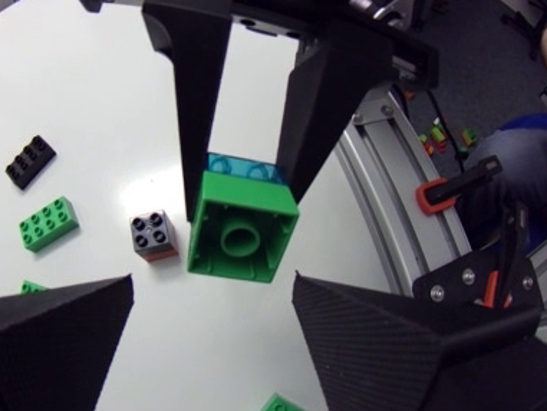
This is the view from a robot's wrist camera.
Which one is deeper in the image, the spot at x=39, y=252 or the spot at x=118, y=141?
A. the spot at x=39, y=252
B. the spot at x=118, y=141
B.
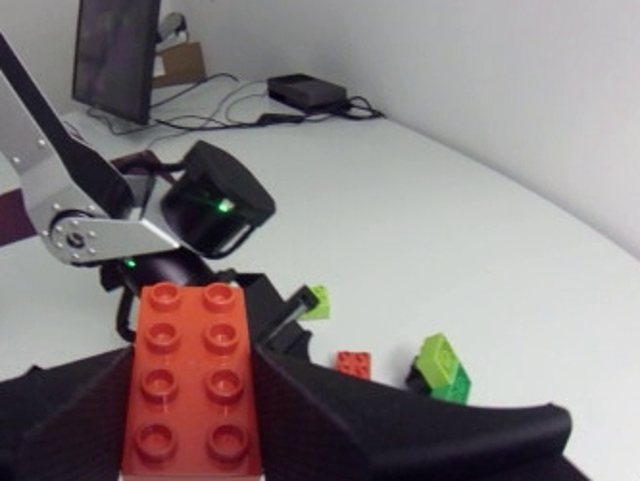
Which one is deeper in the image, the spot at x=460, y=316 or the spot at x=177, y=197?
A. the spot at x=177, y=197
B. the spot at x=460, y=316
B.
